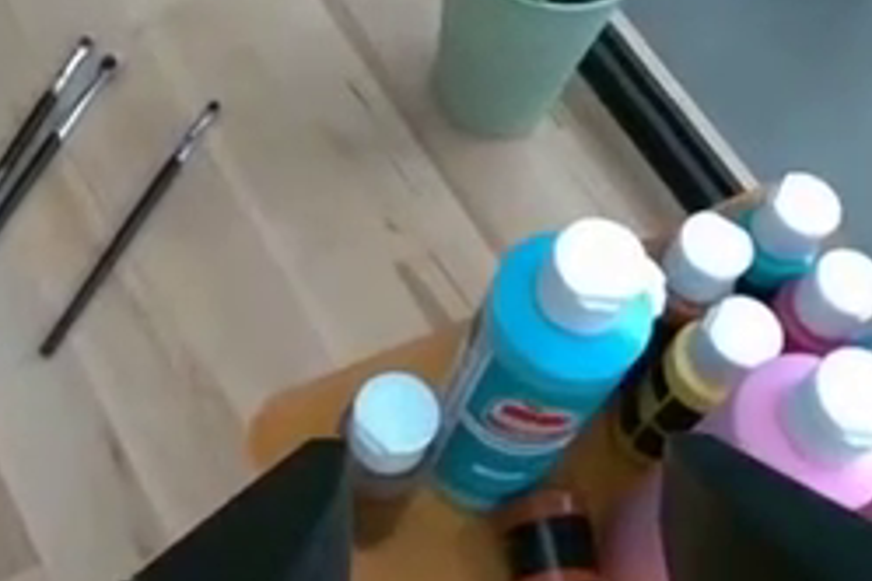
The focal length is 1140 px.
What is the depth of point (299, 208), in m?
0.501
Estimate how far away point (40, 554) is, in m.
0.410
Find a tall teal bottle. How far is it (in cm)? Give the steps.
Pixel: (562, 330)
Edge pixels: (473, 336), (608, 394)
Apparent span = √((608 − 473)² + (394 − 336)²) = 147 px
Real span ≈ 4.4 cm
Depth = focal length × real span ÷ apparent span = 1140 × 4.4 ÷ 147 = 34.1 cm
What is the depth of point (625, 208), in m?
0.532
